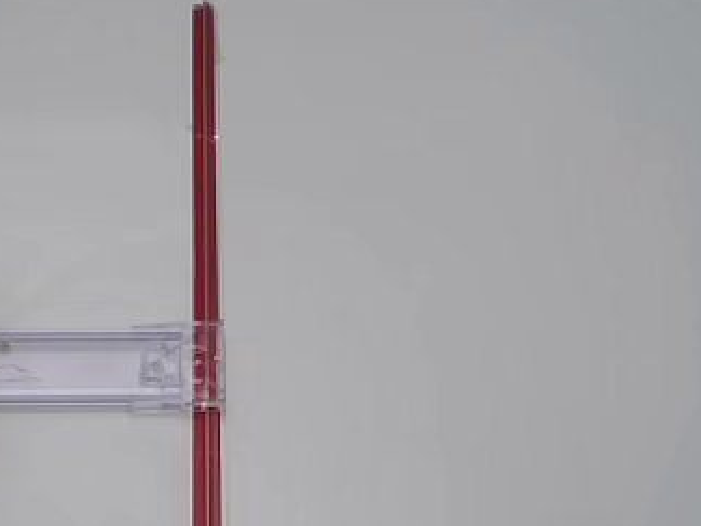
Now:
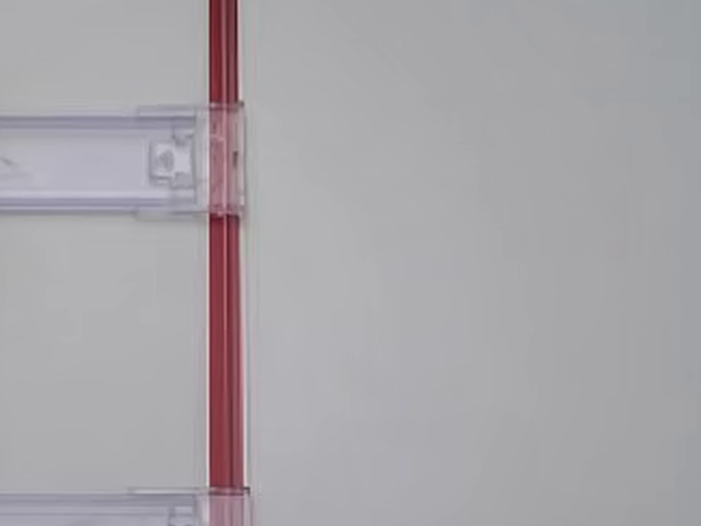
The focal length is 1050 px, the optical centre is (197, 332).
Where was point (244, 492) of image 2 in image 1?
out of view
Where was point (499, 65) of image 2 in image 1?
[435, 295]
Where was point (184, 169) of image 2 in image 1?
[171, 372]
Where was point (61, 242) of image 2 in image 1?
[64, 431]
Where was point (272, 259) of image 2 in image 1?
[249, 444]
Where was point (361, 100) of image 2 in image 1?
[321, 320]
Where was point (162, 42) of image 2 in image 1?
[155, 278]
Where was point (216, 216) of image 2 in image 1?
[199, 410]
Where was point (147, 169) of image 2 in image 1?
[140, 372]
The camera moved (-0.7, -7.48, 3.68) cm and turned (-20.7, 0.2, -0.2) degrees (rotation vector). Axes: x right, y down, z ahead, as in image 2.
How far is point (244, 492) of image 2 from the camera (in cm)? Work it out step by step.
Same point in image 1: out of view, so can't triangulate
Depth ~ 32.0 cm
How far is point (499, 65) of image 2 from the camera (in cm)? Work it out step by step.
Same point in image 1: (435, 295)
Lens distortion: small
With the camera's turn undone = (435, 295) rotated by (20.7, -0.2, 0.2) degrees = (452, -106)
Disparity in y = -106 - 65 = -171 px
Pixels from centre = -106 - 332 = -438 px
Depth = (focal length * move down - pixels from centre * move ahead) / disparity = (1050 * (-7.48) - (-438) * 3.68) / (-171) = (-7854 - (-1611.84)) / (-171) = -6242.16 / (-171) = 36.5 cm
